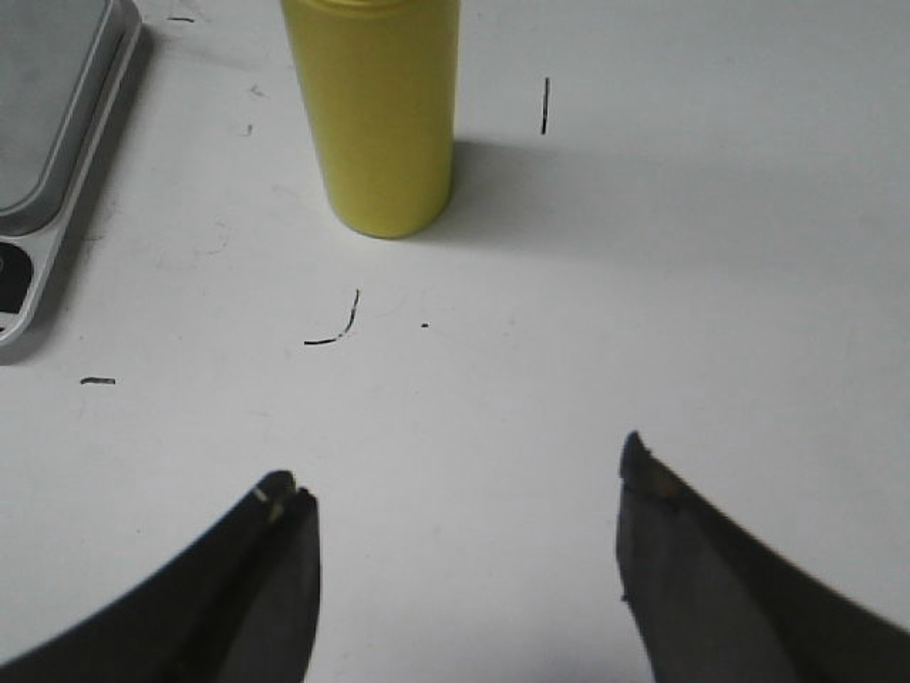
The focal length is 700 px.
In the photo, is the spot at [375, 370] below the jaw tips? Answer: No.
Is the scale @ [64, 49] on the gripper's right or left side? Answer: Easy: left.
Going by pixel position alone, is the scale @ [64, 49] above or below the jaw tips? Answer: The scale @ [64, 49] appears above the jaw tips in the 2D image.
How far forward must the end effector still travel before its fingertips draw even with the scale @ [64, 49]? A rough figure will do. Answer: 0.26 metres more.
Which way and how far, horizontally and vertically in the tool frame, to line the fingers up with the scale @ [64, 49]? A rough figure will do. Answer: Go 0.19 metres to the left and 0.08 metres up.
